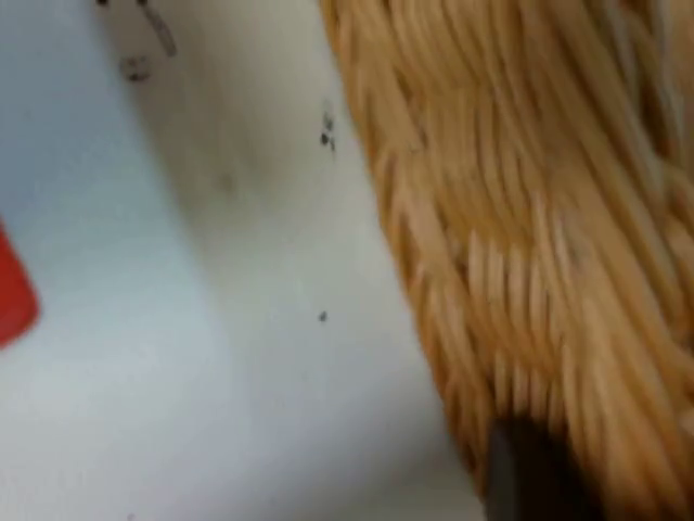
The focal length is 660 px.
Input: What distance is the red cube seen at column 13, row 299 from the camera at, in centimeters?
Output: 9.7cm
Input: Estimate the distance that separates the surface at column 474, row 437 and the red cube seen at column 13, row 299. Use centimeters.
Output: 8.0cm
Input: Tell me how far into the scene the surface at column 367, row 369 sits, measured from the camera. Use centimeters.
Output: 13.2cm
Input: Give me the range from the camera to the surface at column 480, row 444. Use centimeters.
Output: 12.1cm
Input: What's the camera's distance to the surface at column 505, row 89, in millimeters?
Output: 97mm
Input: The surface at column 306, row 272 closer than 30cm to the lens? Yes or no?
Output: yes
